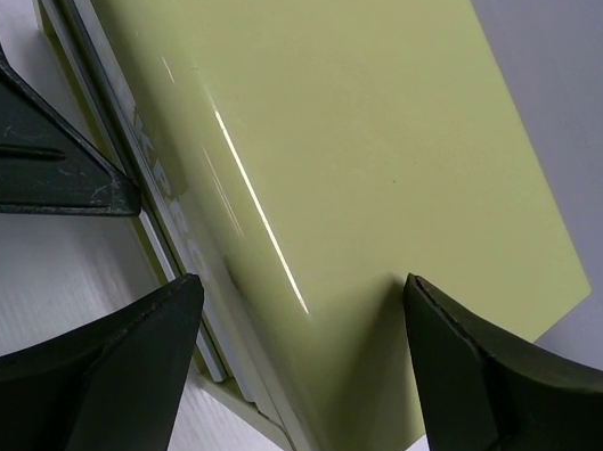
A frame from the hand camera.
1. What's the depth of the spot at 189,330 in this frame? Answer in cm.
roughly 13.7 cm
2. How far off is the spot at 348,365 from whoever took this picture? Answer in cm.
roughly 13.8 cm
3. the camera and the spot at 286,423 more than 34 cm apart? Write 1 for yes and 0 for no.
0
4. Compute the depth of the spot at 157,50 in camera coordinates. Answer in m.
roughly 0.137 m
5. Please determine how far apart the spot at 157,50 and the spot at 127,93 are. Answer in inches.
roughly 1.3 in
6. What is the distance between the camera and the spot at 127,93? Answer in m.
roughly 0.164 m
